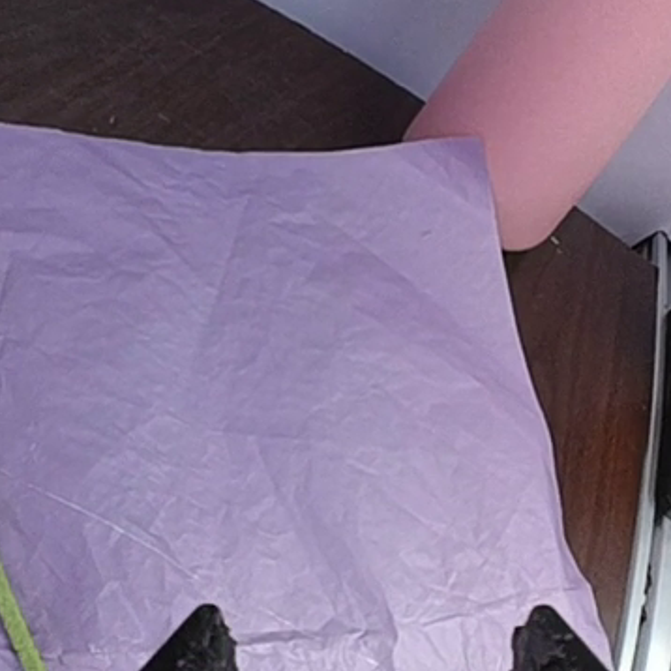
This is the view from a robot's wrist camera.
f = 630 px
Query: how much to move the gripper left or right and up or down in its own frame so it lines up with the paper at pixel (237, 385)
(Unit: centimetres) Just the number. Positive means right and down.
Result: [-6.0, 5.4]
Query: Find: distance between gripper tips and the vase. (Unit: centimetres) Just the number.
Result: 30.4
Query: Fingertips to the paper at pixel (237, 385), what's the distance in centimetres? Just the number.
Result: 18.8
